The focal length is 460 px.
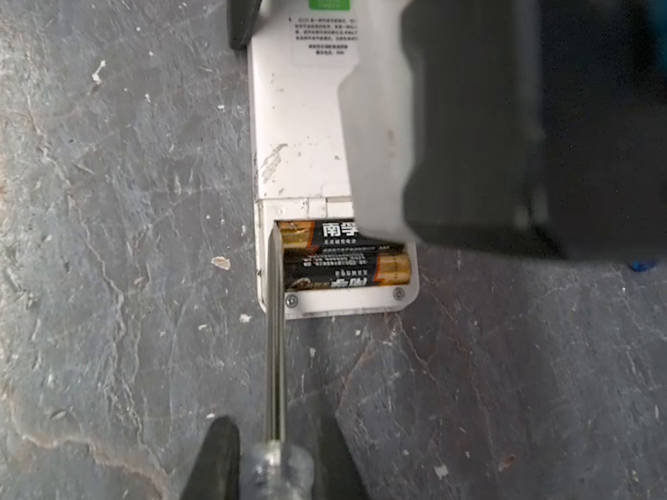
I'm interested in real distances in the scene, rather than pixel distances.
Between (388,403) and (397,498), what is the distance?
0.093ft

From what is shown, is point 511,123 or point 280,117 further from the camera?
point 280,117

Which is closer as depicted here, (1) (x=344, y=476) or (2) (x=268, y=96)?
(1) (x=344, y=476)

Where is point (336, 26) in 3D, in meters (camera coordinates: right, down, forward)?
(0.001, -0.073, 0.152)

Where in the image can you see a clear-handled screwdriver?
[276, 338]

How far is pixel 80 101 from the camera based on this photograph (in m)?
0.141

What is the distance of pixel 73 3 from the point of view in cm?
14.1

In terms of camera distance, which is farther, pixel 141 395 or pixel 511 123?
pixel 141 395

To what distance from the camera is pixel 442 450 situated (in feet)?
0.570

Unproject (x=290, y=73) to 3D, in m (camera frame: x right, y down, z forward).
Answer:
(-0.015, -0.056, 0.148)

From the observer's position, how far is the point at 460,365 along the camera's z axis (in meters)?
0.178

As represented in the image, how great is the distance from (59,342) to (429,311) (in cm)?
12.6

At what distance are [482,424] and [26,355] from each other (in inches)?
6.10

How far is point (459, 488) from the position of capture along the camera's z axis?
0.175 m

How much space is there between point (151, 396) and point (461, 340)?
0.110m

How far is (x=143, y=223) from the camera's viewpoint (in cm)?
14.6

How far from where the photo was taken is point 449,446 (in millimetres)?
175

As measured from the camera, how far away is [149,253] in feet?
0.478
